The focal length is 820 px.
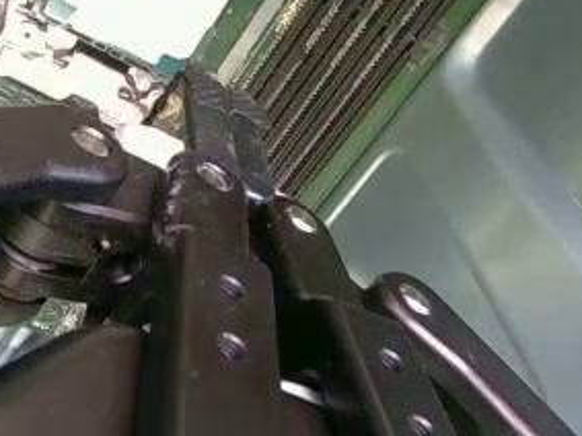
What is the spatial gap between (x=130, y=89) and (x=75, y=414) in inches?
7.15

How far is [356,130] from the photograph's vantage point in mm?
269

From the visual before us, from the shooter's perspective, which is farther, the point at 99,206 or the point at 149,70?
the point at 149,70

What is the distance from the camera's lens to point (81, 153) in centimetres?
10.6

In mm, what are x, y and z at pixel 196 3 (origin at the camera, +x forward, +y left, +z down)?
(227, 27, -61)

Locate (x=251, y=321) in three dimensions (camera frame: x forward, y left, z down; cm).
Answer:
(9.0, 0.4, 1.1)

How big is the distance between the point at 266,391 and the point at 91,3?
6.69 inches

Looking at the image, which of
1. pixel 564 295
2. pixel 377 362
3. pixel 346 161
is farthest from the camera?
pixel 346 161

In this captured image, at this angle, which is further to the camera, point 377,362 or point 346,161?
point 346,161

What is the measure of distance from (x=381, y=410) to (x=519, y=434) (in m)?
0.03

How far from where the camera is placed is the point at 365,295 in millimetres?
125

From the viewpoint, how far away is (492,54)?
247 mm

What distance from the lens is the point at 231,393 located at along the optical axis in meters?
0.08

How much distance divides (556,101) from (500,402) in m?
0.12

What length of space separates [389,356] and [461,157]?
0.14 meters

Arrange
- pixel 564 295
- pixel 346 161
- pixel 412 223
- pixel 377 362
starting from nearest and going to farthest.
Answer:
1. pixel 377 362
2. pixel 564 295
3. pixel 412 223
4. pixel 346 161

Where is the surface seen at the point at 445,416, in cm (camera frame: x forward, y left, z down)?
(9.4, -1.6, 2.1)

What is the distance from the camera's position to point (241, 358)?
0.08 metres

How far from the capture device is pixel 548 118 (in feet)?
0.70

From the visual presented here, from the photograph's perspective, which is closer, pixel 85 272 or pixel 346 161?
pixel 85 272

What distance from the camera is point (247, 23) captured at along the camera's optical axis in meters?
0.24

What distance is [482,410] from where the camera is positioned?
0.366 feet
